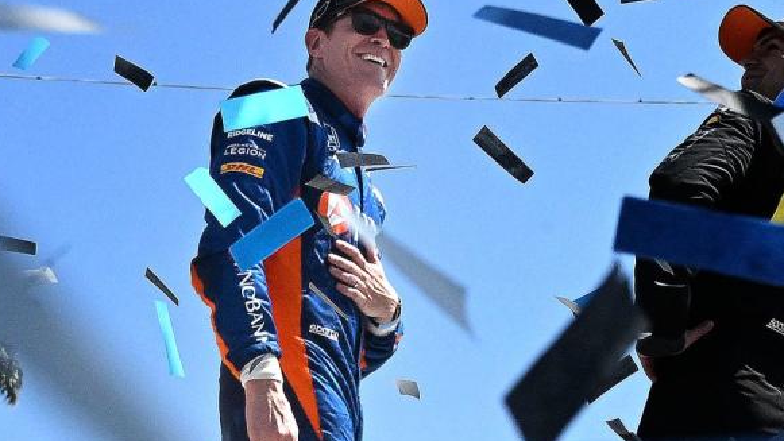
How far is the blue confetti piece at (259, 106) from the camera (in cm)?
351.0
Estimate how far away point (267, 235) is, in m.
3.38
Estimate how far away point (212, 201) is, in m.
3.37
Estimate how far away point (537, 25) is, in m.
3.23
